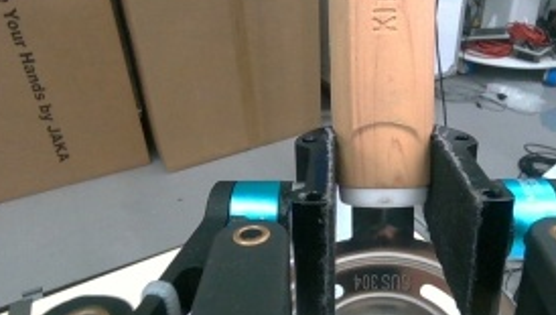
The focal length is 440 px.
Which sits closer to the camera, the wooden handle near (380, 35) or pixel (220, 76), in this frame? The nearer one is the wooden handle near (380, 35).
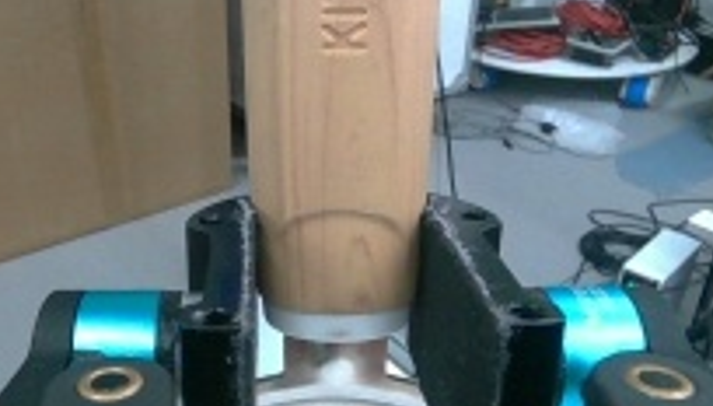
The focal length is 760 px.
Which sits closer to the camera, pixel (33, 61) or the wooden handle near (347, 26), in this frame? The nearer one is the wooden handle near (347, 26).
